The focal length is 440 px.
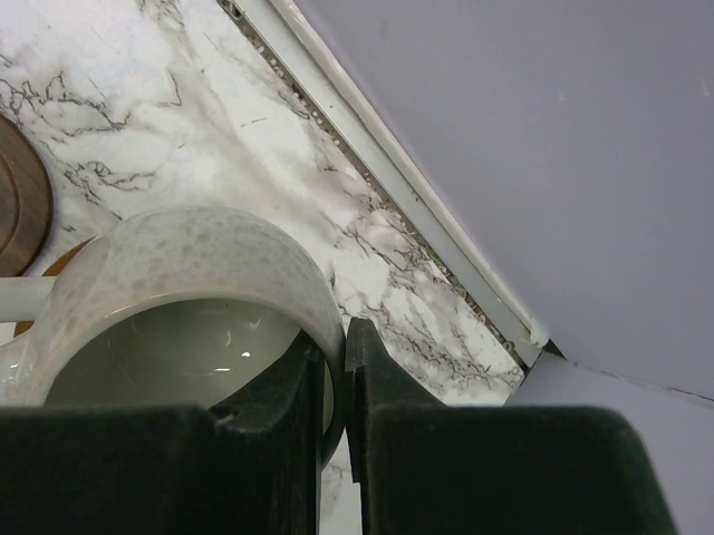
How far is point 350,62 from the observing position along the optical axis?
247 millimetres

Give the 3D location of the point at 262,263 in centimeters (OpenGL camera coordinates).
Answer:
(-2.5, 0.2, -11.3)

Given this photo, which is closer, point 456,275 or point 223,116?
point 223,116

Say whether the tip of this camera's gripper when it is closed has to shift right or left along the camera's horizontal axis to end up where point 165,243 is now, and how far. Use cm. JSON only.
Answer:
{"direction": "left", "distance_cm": 4.1}

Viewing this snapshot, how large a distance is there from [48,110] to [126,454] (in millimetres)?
205

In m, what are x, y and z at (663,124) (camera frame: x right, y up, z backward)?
(0.116, 0.056, -0.166)

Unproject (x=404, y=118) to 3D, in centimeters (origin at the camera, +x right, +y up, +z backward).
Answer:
(2.7, 8.9, -25.9)

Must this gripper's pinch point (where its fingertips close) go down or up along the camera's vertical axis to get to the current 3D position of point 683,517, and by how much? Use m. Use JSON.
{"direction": "down", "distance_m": 0.133}

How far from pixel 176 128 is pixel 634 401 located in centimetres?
36.0

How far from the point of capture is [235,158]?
0.22 metres

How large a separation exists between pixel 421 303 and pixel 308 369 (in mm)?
203

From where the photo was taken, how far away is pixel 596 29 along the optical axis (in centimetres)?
15.5

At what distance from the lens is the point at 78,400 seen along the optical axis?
11.9 centimetres

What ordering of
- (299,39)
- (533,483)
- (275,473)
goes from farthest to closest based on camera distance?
(299,39) > (275,473) > (533,483)

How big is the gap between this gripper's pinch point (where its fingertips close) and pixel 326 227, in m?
0.11

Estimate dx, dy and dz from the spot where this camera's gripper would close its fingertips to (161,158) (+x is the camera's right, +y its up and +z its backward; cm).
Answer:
(-8.6, 7.0, -5.7)

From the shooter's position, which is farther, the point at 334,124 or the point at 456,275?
the point at 456,275

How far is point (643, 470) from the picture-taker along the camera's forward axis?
3.3cm

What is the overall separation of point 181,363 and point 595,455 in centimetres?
14.4

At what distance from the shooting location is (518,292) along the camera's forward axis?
34.0 cm

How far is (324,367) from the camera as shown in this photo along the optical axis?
11.0 centimetres

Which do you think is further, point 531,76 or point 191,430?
point 531,76

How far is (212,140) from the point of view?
21.7cm

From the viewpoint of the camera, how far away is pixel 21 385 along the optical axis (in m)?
0.10

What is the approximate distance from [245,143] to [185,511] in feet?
0.71

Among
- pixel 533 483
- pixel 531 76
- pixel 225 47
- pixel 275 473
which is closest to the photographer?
pixel 533 483

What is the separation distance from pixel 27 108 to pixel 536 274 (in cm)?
29.9
